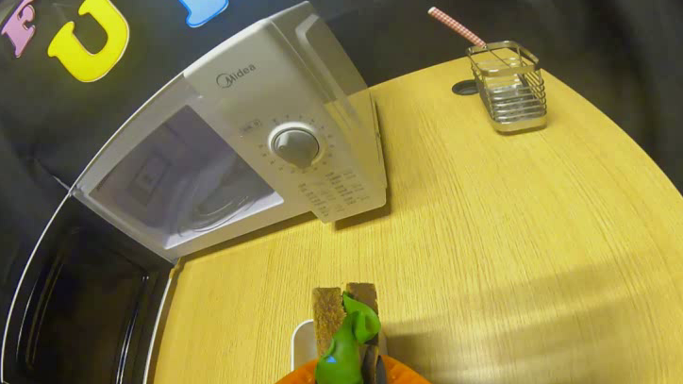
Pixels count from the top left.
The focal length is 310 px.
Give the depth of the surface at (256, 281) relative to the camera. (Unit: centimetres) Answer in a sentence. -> The distance from the camera to the surface at (256, 281) is 37.4 centimetres.
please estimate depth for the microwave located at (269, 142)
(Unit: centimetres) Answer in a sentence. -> From the viewpoint of this photo, the microwave located at (269, 142) is 26.8 centimetres away.
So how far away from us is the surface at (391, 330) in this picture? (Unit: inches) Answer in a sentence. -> In camera coordinates, the surface at (391, 330) has a depth of 9.6 inches.
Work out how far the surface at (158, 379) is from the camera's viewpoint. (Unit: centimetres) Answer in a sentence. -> The distance between the lens and the surface at (158, 379) is 32.8 centimetres.
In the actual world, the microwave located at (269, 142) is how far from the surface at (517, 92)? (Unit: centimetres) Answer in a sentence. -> The real-world distance between the microwave located at (269, 142) and the surface at (517, 92) is approximately 32.3 centimetres.
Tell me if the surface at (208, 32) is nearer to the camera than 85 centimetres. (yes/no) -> Yes.
